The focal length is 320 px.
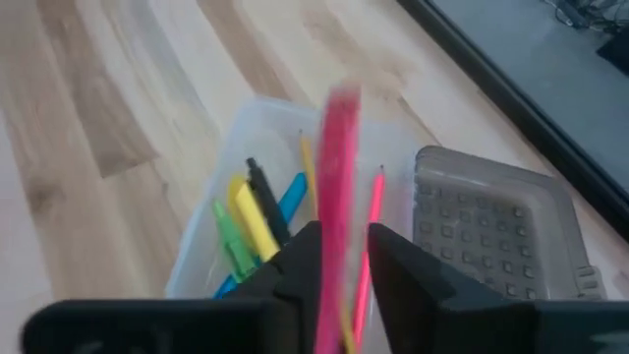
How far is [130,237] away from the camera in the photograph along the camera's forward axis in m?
0.205

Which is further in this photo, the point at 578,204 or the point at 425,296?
the point at 578,204

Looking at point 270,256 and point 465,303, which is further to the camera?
point 270,256

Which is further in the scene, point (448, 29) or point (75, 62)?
point (448, 29)

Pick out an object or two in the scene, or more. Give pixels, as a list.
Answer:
- pink pen [338, 168]

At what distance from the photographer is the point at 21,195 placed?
0.204 meters

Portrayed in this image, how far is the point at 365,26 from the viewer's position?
354 mm

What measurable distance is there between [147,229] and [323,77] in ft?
0.658

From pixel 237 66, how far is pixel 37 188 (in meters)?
0.176

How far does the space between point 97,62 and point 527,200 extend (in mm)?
377

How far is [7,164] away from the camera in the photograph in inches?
8.30

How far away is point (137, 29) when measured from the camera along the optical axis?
0.941ft

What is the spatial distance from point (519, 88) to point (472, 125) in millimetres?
70

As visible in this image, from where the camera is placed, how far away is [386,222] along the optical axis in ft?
0.763

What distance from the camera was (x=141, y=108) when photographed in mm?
250

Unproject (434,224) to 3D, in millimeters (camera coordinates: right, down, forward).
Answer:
(93, 35, 247)

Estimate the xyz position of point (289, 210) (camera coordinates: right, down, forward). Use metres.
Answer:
(-0.018, 0.022, 0.218)

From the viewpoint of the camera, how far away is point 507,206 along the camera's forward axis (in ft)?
0.873
